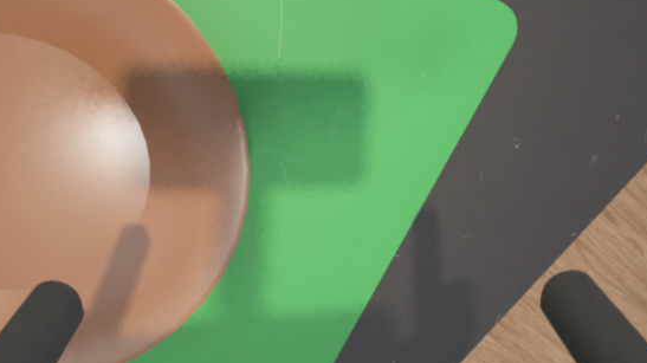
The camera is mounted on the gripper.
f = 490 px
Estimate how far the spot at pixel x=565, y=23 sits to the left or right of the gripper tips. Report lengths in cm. Right: 13.2 cm
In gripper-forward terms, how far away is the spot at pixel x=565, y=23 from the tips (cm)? 16.4 cm
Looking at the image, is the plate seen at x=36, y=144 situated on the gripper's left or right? Left
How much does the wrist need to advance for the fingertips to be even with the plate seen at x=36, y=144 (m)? 0.098 m
